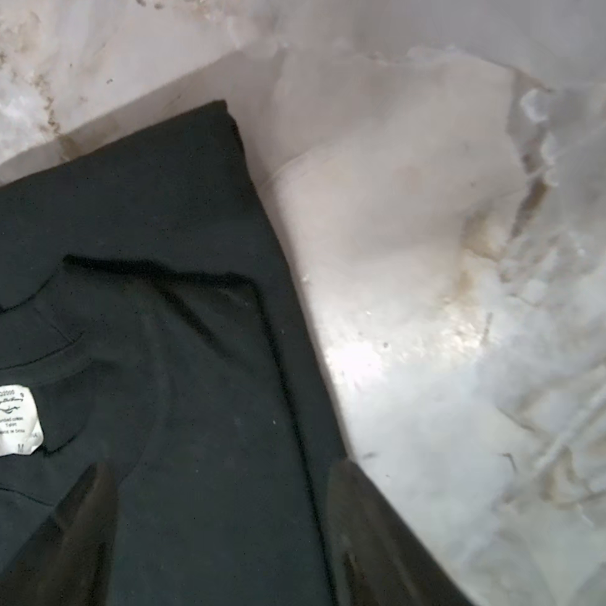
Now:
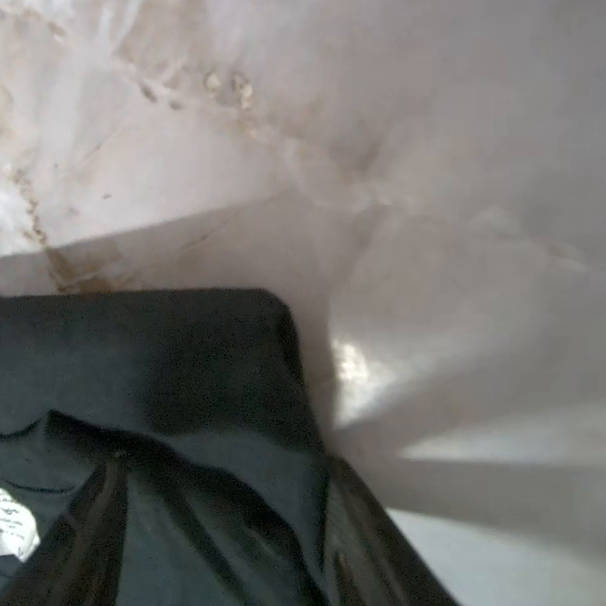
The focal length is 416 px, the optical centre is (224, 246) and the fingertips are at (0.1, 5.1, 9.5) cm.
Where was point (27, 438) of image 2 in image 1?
[40, 297]
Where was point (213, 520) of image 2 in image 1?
[196, 295]
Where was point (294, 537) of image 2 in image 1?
[256, 287]
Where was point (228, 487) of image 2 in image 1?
[206, 275]
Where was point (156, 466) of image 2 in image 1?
[153, 276]
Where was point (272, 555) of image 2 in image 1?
[240, 302]
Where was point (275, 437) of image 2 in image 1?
[235, 215]
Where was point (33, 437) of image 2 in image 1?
[45, 293]
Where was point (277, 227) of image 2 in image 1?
[225, 78]
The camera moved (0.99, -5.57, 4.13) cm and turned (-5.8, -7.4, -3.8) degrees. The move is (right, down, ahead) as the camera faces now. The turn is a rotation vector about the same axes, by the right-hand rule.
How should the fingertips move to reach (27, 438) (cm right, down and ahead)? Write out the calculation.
Same point in image 1: (40, 297)
Lens distortion: small
Without the rotation = (40, 297) rotated by (5.8, 7.4, 3.8) degrees = (101, 243)
Parallax in y = 243 - 438 = -195 px
Pixels from centre = 243 - 246 = -3 px
Depth = (focal length · move down - pixels from centre · move ahead) / parallax = (416 · (-5.57) - (-3) · 4.13) / (-195) = (-2317.12 - (-12.39)) / (-195) = -2304.73 / (-195) = 11.8 cm
Right of the camera ≈ -5.6 cm
Down from the camera ≈ 5.1 cm
From the fingertips = (right, down, depth) - fingertips = (-5.6, 5.1, 11.8) - (0.1, 5.1, 9.5) = (-5.7, 0.0, 2.3) cm
Between the fingers? no
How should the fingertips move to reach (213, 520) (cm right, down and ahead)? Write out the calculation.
Same point in image 1: (196, 295)
Lens distortion: small
Without the rotation = (196, 295) rotated by (5.8, 7.4, 3.8) degrees = (248, 252)
Parallax in y = 252 - 520 = -268 px
Pixels from centre = 252 - 246 = 6 px
Depth = (focal length · move down - pixels from centre · move ahead) / parallax = (416 · (-5.57) - 6 · 4.13) / (-268) = (-2317.12 - 24.78) / (-268) = -2341.9 / (-268) = 8.7 cm
Right of the camera ≈ -0.2 cm
Down from the camera ≈ 5.4 cm
From the fingertips = (right, down, depth) - fingertips = (-0.2, 5.4, 8.7) - (0.1, 5.1, 9.5) = (-0.3, 0.3, -0.8) cm
Between the fingers? yes
